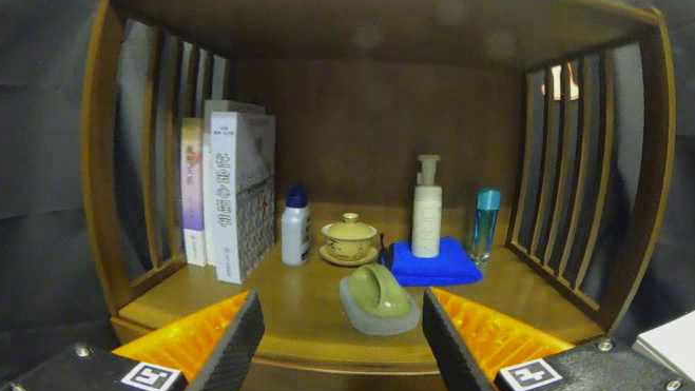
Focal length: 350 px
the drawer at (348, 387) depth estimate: 28.9 cm.
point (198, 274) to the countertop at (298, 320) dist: 17.3 cm.
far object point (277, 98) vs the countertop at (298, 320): Point (277, 98).
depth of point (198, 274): 44.1 cm.
